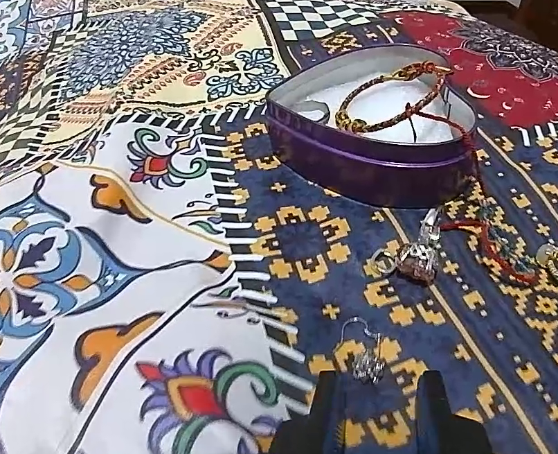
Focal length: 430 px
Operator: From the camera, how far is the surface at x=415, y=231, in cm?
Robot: Roughly 17 cm.
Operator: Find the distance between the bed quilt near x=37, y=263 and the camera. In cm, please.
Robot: Roughly 15 cm.
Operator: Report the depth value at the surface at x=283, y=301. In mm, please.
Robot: Roughly 154 mm.
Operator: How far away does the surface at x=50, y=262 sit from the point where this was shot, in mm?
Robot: Roughly 152 mm.
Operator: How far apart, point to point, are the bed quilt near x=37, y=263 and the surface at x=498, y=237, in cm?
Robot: Roughly 19 cm.
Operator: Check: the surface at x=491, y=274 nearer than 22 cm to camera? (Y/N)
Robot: Y.
